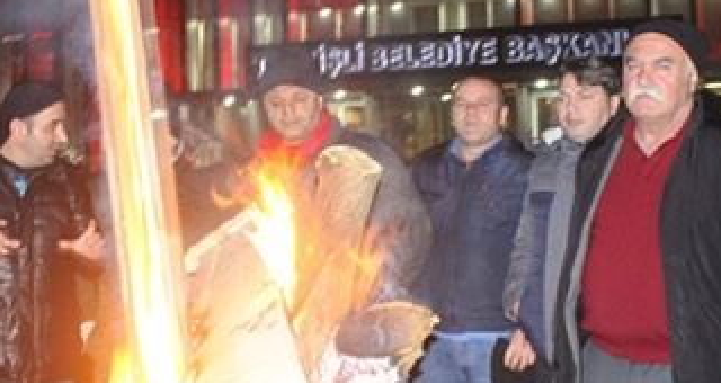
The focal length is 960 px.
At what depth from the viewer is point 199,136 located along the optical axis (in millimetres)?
5242

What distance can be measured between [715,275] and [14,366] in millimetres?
2883

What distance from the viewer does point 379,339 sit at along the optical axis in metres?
2.83

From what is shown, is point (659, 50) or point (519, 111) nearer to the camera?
point (659, 50)

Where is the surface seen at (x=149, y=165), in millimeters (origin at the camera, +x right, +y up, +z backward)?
(-501, 61, -2268)

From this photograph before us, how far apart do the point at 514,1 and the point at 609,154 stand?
8.00m

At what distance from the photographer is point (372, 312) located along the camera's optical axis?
9.45 feet

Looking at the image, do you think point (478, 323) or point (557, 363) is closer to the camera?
point (557, 363)

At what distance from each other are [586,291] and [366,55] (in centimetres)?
635

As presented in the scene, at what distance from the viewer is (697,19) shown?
10.8 m

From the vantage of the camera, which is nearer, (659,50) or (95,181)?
(659,50)

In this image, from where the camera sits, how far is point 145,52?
2.24m

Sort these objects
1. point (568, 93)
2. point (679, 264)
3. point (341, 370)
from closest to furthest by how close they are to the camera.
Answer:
point (341, 370), point (679, 264), point (568, 93)

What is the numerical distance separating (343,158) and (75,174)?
7.08 ft

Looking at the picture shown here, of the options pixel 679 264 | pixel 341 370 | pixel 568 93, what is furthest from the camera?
pixel 568 93

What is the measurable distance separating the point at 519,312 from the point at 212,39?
8.57m

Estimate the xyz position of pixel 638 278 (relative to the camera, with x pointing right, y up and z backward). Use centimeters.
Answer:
(99, -31, -345)

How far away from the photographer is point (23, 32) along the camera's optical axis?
12.9m

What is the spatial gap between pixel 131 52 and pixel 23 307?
236 cm

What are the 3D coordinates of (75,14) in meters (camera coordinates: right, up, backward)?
(-3.74, 2.32, -12.58)

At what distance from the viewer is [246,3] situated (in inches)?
479

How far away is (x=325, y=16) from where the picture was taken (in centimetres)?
1194

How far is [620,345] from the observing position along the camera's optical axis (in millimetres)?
3475
